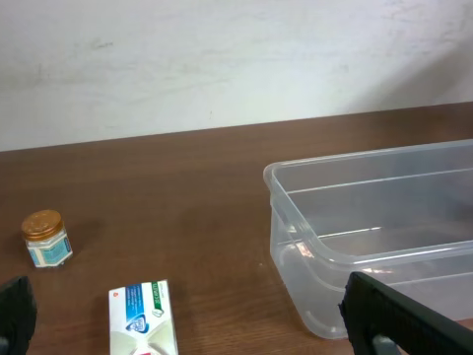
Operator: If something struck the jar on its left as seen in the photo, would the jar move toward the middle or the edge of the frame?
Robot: The middle
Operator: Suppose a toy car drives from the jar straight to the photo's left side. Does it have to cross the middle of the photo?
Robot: No
